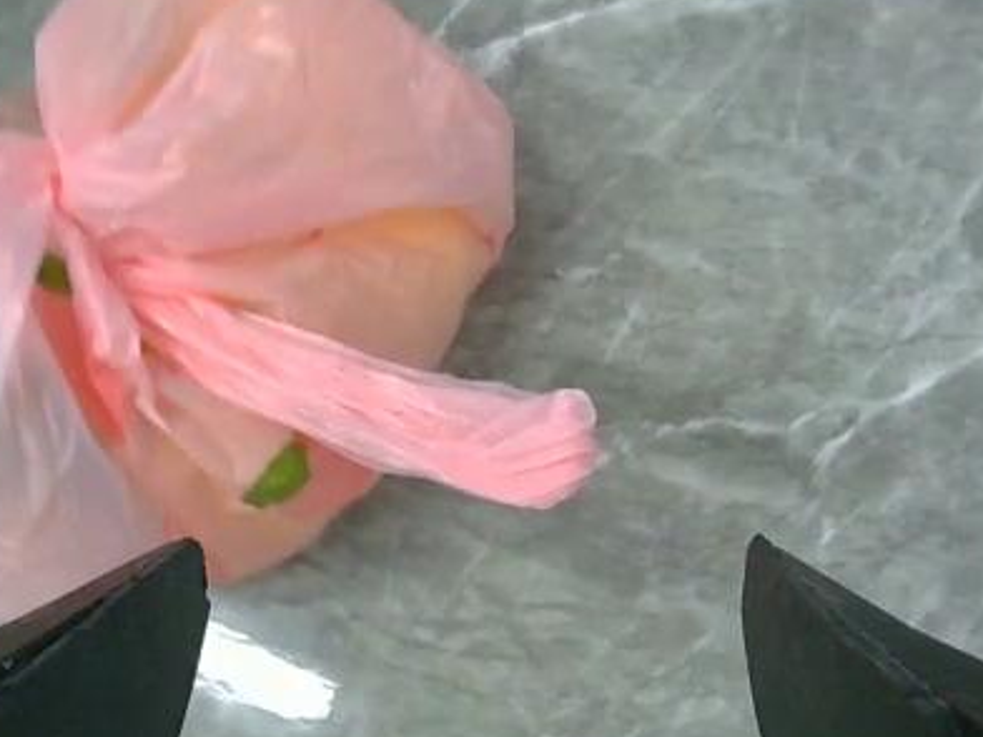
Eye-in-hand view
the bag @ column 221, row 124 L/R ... left
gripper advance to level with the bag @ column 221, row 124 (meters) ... 0.179
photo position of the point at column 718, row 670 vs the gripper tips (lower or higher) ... lower
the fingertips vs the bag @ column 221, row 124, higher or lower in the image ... lower
